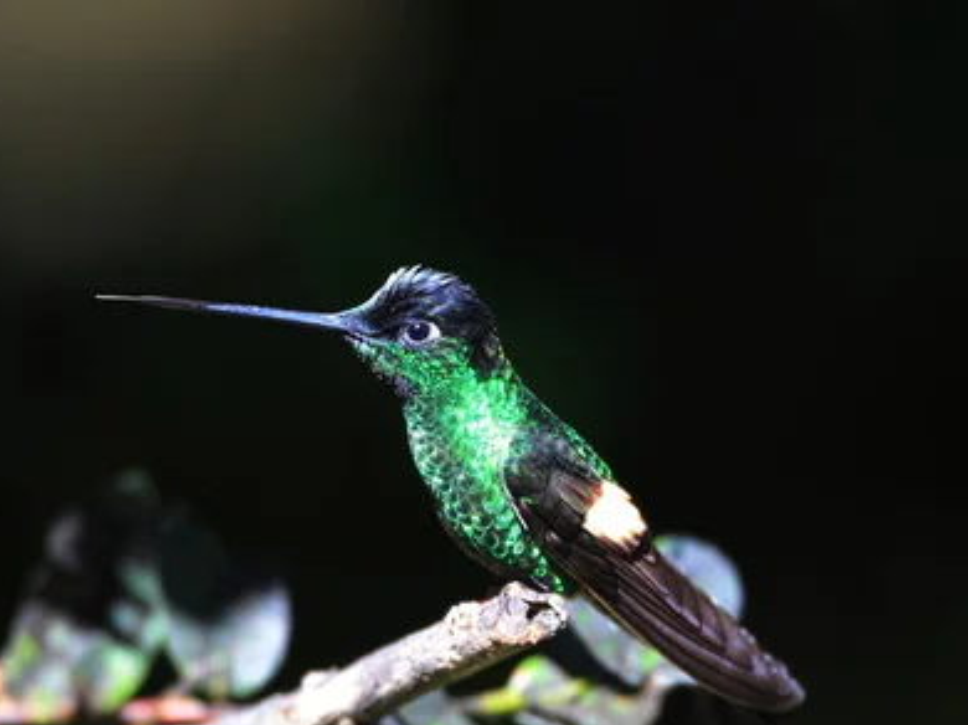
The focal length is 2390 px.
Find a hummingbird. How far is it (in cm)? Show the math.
Position in the image: (524, 480)
Edges: (98, 296), (778, 713)
Size in pixels = √((778 - 98)² + (713 - 296)²) = 798 px
Real size ≈ 10.3 cm
Distance = focal length · real size / size in pixels = 2390 · 10.3 / 798 = 30.8 cm
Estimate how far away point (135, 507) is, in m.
0.417
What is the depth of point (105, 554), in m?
0.417
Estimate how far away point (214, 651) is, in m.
0.404
